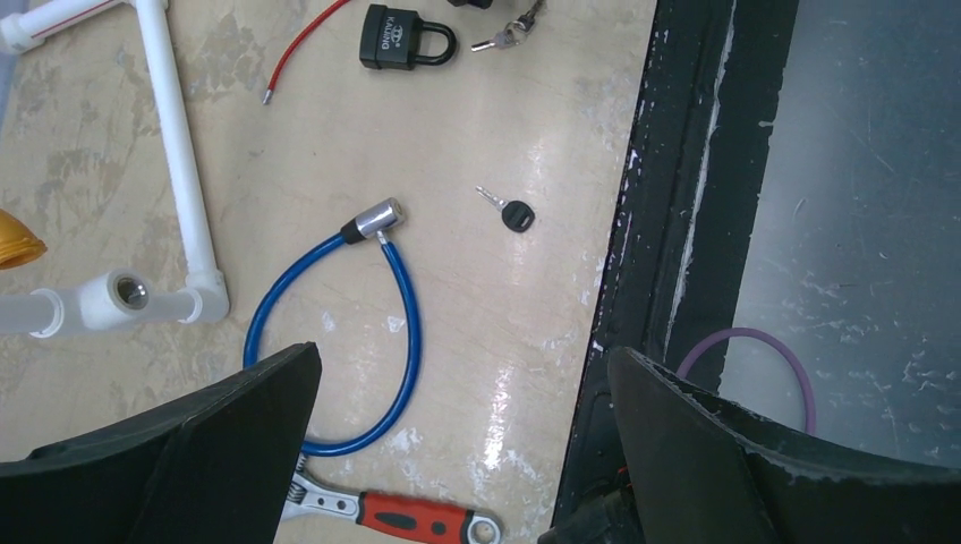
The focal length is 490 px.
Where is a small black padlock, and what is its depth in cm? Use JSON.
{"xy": [394, 27], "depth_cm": 45.3}
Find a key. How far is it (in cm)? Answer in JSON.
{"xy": [518, 215], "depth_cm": 44.2}
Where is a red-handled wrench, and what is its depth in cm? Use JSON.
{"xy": [428, 521], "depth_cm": 43.3}
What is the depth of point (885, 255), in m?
0.387
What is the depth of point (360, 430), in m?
0.465
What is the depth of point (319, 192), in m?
0.485
